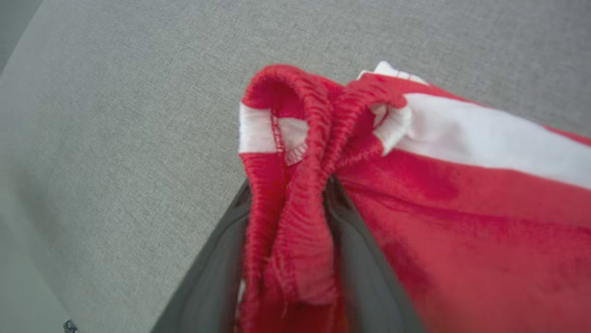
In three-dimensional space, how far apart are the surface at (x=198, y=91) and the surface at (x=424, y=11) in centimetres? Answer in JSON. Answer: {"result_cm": 16.6}
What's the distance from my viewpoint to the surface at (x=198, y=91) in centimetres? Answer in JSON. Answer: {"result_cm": 16.9}
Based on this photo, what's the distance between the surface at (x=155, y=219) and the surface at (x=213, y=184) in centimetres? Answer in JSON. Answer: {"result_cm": 5.5}
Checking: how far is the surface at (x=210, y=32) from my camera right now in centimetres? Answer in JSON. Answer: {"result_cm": 18.0}
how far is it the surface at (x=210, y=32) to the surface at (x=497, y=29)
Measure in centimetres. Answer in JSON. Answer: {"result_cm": 20.0}
